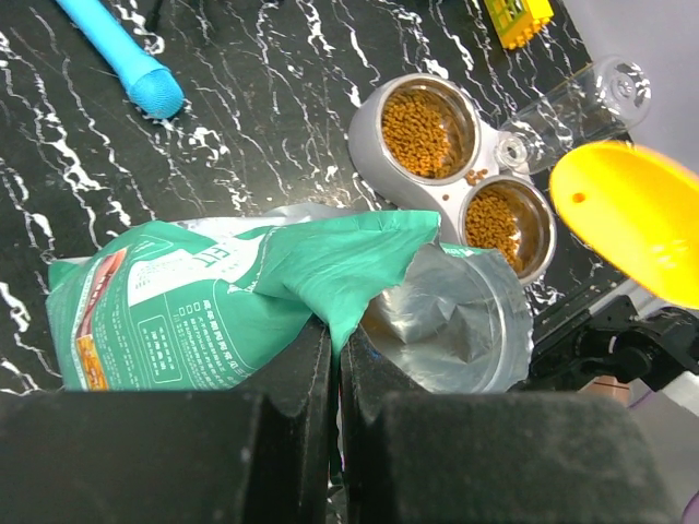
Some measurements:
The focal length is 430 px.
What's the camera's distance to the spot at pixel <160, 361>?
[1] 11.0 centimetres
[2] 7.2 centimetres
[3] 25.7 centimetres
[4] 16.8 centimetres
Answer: [4] 16.8 centimetres
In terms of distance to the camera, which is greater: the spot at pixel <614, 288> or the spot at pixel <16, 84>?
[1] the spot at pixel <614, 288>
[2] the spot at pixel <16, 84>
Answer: [1] the spot at pixel <614, 288>
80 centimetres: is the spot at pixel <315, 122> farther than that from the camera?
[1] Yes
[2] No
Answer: [2] No
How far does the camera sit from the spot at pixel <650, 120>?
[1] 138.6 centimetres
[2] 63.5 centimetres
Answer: [2] 63.5 centimetres
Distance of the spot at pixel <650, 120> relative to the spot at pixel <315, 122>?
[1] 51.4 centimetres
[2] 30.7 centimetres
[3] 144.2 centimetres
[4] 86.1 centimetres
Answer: [1] 51.4 centimetres
